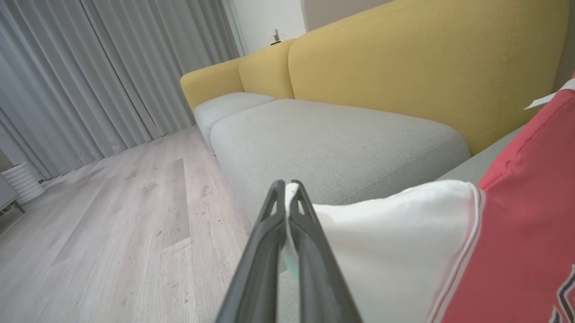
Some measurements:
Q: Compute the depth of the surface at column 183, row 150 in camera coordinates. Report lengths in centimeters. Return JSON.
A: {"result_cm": 215.6}
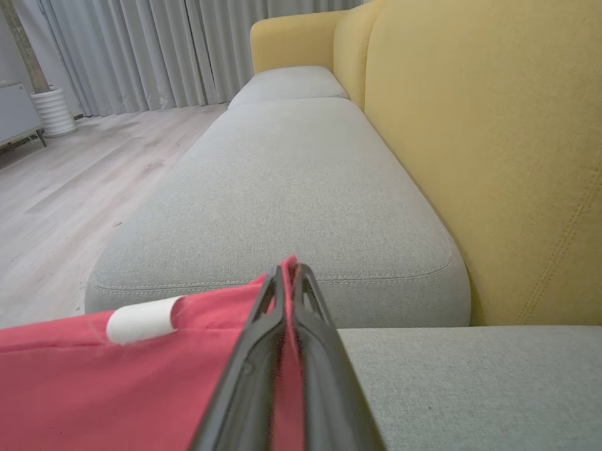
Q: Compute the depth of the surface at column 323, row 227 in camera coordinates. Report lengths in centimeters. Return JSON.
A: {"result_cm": 44.2}
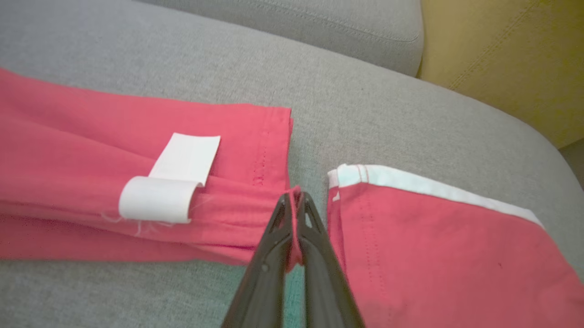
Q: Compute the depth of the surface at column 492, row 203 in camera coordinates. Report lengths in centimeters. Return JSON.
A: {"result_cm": 14.1}
